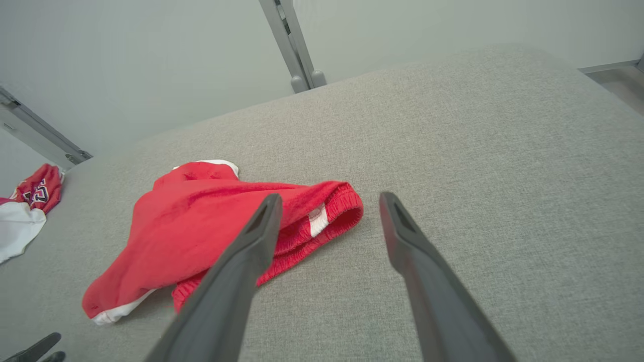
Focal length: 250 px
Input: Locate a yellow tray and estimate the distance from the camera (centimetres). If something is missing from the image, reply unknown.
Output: unknown
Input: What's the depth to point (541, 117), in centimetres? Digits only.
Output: 26.3
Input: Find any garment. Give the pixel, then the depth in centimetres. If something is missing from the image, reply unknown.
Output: (202, 226), 22.2 cm
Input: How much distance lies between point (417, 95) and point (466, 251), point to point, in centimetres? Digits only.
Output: 22.5
